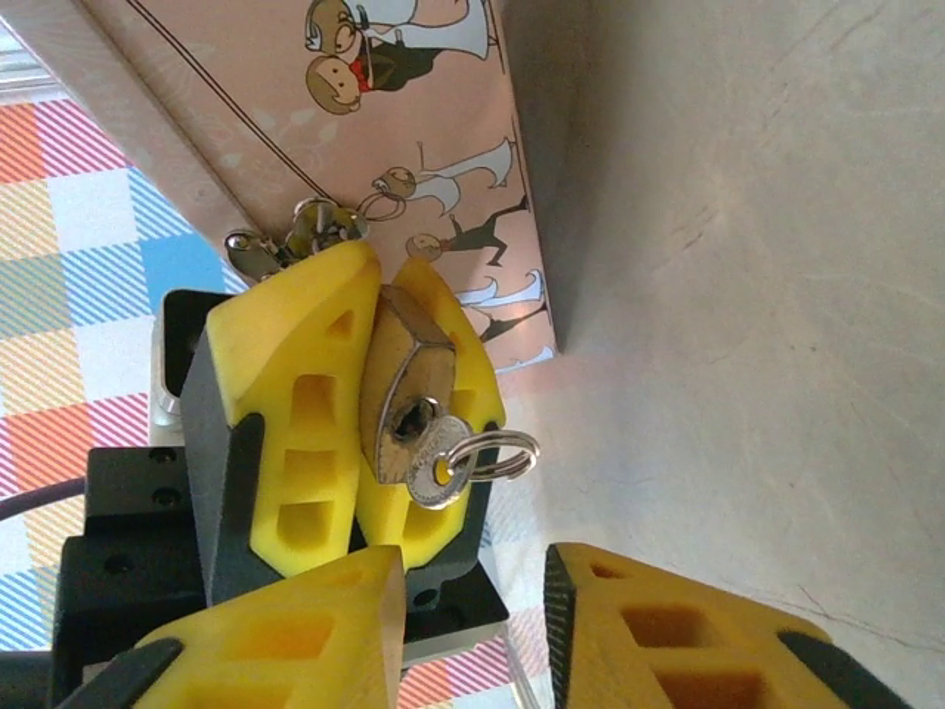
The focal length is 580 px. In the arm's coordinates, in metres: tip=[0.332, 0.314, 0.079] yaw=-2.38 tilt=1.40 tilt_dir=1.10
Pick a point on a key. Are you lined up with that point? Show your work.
Key: pixel (437, 476)
Where the gripper would land, going straight down: (839, 504)
Offset right in the image ≈ -0.023 m
Offset up in the image ≈ -0.006 m, ignoring height (the point only appears above the landing spot because of the viewpoint)
Image right, in the arm's axes = (cos(yaw), sin(yaw)) = (cos(-2.38), sin(-2.38)) = (-0.724, -0.690)
Image up, in the arm's axes = (-sin(yaw), cos(yaw)) = (0.690, -0.724)
Move = offset right * image right + offset up * image up = -0.023 * (-0.724, -0.690) + (-0.006) * (0.690, -0.724) = (0.013, 0.020) m
Goal = tip + move = (0.332, 0.314) + (0.013, 0.020) = (0.345, 0.334) m
Length of the move = sqrt(0.013^2 + 0.020^2) = 0.024 m
Lined up (within 0.02 m)? 0.024 >= 0.02, so no
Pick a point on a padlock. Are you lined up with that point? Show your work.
Padlock: pixel (396, 377)
Where the gripper would land, going straight down: (839, 504)
Offset right in the image ≈ -0.029 m
Offset up in the image ≈ 0.017 m
Image right, in the arm's axes = (cos(yaw), sin(yaw)) = (cos(-2.38), sin(-2.38)) = (-0.724, -0.690)
Image up, in the arm's axes = (-sin(yaw), cos(yaw)) = (0.690, -0.724)
Move = offset right * image right + offset up * image up = -0.029 * (-0.724, -0.690) + 0.017 * (0.690, -0.724) = (0.033, 0.008) m
Goal = tip + move = (0.332, 0.314) + (0.033, 0.008) = (0.365, 0.322) m
Length of the move = sqrt(0.033^2 + 0.008^2) = 0.034 m
Lined up (within 0.02 m)? 0.034 >= 0.02, so no
